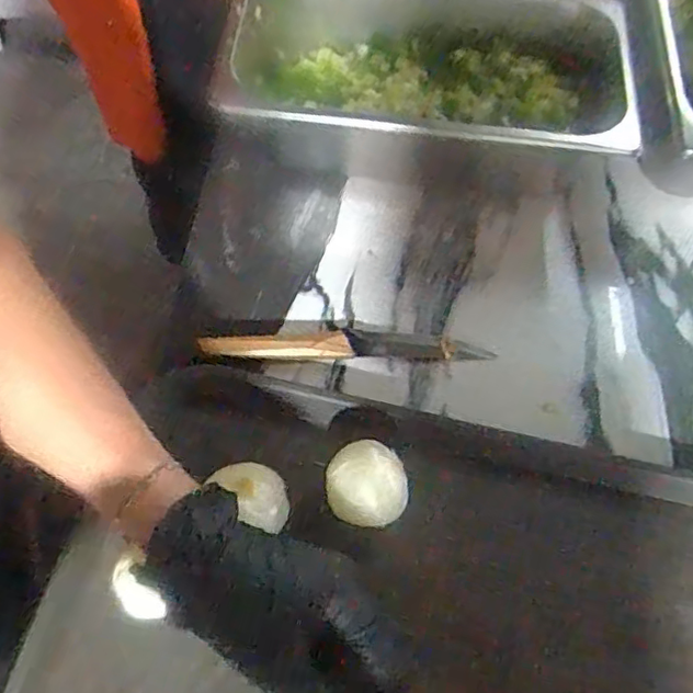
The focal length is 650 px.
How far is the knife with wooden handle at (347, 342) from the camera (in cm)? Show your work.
Opposite edges: (199, 350), (486, 350)
True size ≈ 21.1 cm
Size in pixels = 486 - 199 = 287 px
Depth = focal length * true size / size in pixels = 650 * 21.1 / 287 = 47.8 cm
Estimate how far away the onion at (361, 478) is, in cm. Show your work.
Opposite edges: (367, 439), (367, 527)
True size ≈ 5.6 cm
Size in pixels = 527 - 439 = 88 px
Depth = focal length * true size / size in pixels = 650 * 5.6 / 88 = 41.4 cm
